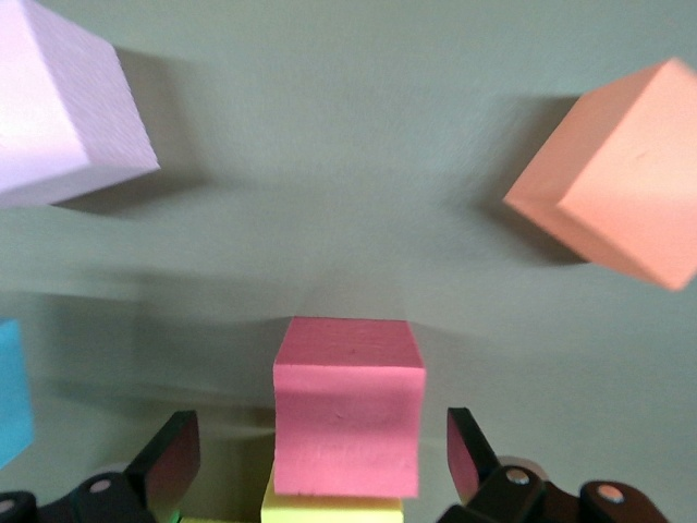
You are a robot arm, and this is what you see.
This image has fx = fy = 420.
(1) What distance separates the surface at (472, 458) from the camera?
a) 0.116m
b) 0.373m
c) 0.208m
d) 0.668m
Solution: a
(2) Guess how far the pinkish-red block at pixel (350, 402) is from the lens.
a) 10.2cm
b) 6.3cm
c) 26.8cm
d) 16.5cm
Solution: d
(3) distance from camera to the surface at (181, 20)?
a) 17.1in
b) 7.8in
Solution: b
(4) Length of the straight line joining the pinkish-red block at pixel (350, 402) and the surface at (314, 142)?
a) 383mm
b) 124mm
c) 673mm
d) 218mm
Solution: b
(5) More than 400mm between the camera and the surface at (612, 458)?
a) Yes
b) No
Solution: b
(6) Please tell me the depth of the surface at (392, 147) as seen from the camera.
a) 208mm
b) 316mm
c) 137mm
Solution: a
